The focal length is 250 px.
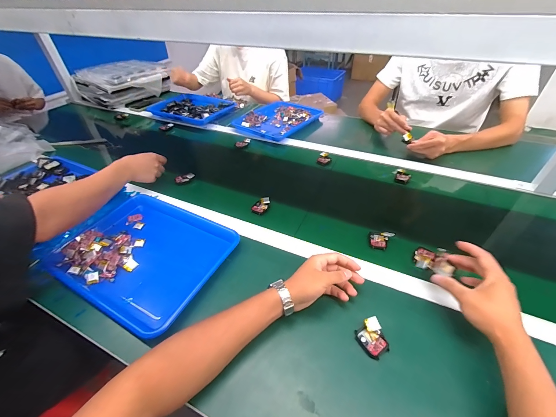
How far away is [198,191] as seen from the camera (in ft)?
2.487

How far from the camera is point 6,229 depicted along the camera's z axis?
0.398m

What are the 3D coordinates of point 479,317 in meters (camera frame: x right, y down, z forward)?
(0.277, 0.150, 0.350)

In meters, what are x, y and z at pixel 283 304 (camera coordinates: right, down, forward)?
(0.008, 0.148, 0.394)

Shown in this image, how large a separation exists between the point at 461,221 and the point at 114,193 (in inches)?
46.55

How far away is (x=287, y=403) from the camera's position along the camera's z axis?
1.130 ft

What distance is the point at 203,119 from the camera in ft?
3.152

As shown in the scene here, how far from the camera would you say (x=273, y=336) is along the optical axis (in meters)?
0.405

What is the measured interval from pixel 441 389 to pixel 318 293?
204 mm

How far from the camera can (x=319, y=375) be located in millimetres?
368

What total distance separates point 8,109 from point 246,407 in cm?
180.7

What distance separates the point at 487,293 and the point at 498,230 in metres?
0.527

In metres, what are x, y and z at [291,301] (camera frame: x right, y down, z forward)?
(0.022, 0.146, 0.398)

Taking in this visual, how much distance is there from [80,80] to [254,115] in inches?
32.37

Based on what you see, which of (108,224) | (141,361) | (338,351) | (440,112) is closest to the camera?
(141,361)

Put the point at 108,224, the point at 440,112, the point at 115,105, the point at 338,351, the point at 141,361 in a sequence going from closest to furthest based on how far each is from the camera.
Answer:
the point at 141,361 < the point at 338,351 < the point at 108,224 < the point at 440,112 < the point at 115,105

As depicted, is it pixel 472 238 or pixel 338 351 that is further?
pixel 472 238

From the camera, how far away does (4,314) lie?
0.478 m

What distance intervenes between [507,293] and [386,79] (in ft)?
2.872

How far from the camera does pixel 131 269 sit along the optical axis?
505 mm

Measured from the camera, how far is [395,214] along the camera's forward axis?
118.5 cm

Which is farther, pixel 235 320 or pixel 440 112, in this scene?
pixel 440 112

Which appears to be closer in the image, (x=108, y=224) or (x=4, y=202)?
(x=4, y=202)
